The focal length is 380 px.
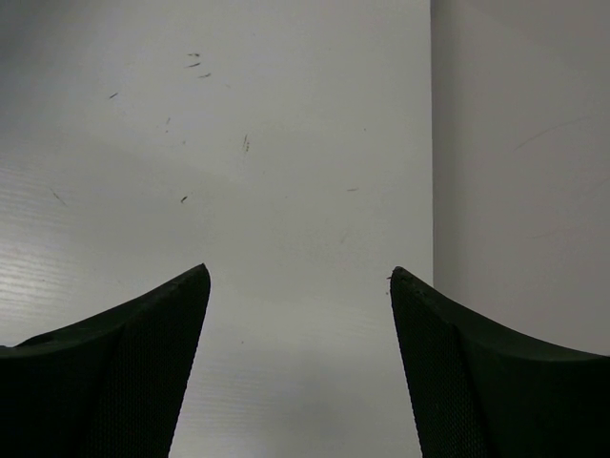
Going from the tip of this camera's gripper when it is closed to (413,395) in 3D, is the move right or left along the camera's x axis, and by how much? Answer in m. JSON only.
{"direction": "right", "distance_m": 0.037}

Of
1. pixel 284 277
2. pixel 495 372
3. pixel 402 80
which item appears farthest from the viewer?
pixel 402 80

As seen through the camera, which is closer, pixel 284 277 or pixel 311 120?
pixel 284 277

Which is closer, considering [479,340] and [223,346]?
[479,340]

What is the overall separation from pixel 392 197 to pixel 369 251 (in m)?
0.072

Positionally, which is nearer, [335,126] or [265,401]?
[265,401]

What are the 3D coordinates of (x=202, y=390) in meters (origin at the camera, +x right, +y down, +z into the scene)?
(-0.086, 0.127, 0.287)

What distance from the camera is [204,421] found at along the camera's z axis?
0.283 m

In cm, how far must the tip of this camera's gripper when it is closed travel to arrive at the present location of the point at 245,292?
18.2

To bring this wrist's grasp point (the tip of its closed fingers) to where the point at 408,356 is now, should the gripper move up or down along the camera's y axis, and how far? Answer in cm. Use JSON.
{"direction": "down", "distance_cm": 2.2}

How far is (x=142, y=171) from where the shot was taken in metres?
0.304

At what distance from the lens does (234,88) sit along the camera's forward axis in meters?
0.360

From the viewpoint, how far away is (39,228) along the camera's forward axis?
26.4 centimetres

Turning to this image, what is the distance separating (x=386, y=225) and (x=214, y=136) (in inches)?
7.80

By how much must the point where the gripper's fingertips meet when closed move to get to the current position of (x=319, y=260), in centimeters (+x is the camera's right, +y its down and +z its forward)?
(1.2, 1.4, 21.0)

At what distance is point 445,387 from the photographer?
87 mm

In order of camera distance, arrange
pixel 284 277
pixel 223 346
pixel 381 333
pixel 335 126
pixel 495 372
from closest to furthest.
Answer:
pixel 495 372
pixel 223 346
pixel 284 277
pixel 381 333
pixel 335 126

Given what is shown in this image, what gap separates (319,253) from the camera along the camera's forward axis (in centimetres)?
36.1

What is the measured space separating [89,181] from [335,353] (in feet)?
0.825

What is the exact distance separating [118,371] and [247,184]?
0.892ft

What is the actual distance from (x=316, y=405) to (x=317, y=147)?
0.246 meters

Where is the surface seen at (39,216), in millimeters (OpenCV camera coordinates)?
(-197, -7, 265)

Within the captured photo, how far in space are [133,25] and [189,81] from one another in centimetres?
6.6

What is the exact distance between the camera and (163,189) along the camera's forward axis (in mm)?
308

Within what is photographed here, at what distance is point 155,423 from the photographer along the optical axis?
0.100 metres

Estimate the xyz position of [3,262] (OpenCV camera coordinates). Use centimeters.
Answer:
(-21.0, 2.5, 25.0)

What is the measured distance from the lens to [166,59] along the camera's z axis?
335 mm
